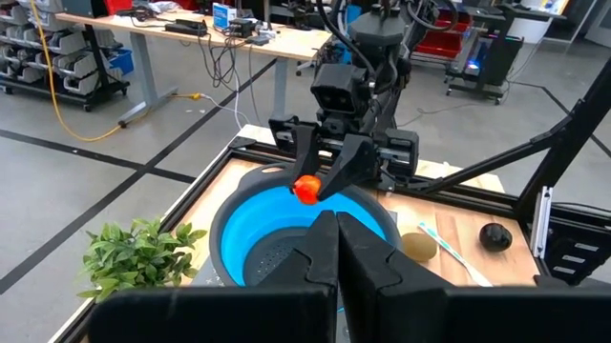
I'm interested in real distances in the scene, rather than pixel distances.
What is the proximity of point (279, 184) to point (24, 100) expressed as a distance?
3413mm

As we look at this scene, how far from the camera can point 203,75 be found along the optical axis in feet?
11.320

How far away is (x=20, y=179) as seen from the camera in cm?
192.7

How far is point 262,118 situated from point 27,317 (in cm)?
205.4

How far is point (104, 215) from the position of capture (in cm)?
176.1

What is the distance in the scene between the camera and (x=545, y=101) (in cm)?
380.0

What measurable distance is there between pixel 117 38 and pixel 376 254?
400.2 cm

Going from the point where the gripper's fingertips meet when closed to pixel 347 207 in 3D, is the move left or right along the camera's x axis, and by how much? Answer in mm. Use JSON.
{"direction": "right", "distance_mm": 40}

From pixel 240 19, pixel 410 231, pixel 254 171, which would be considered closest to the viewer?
pixel 254 171

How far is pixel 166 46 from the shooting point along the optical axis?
13.049 feet

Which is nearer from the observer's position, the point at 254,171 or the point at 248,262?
the point at 248,262

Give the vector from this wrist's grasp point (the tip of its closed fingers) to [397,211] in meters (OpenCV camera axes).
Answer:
(0.197, 0.068, 0.605)

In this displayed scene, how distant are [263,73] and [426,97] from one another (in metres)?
1.922

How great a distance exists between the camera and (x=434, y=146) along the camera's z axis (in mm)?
2672

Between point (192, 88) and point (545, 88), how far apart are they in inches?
177.34

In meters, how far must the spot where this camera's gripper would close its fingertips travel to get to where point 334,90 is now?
0.240

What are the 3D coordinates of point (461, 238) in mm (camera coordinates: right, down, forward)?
(332, 139, 664)

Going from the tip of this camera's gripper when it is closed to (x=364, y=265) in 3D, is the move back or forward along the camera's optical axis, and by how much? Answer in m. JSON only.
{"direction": "back", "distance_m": 0.041}

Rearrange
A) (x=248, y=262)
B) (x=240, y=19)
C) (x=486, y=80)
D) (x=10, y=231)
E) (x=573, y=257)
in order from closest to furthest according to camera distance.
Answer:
(x=248, y=262)
(x=573, y=257)
(x=10, y=231)
(x=240, y=19)
(x=486, y=80)

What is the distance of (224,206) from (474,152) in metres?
2.762

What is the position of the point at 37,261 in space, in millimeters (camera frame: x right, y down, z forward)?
(-1319, 426, 1491)

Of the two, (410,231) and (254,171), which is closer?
(254,171)

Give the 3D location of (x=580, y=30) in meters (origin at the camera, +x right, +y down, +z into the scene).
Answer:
(4.907, -2.604, 5.512)

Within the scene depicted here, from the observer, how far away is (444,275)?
58.2 centimetres

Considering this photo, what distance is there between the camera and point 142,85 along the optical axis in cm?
271.9

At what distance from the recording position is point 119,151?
225.0cm

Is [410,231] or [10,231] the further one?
[10,231]
